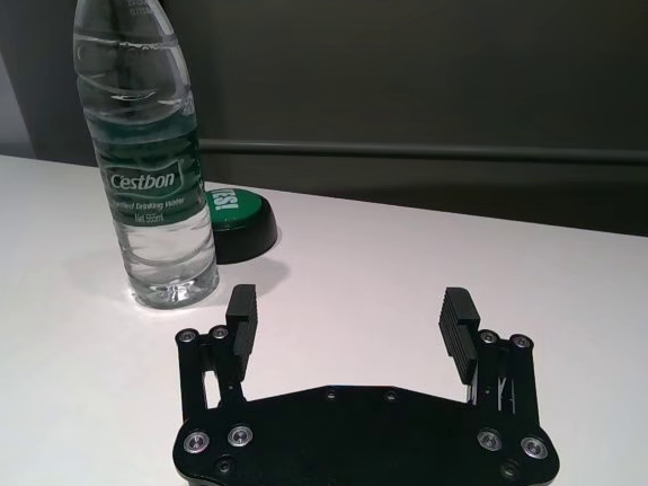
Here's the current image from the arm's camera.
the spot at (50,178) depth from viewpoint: 507 millimeters
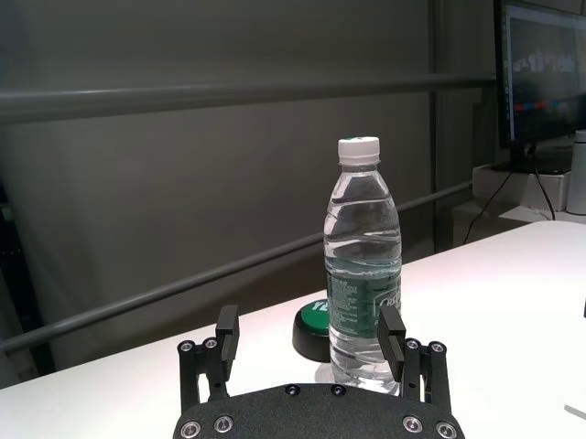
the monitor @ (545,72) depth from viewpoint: 970 millimeters
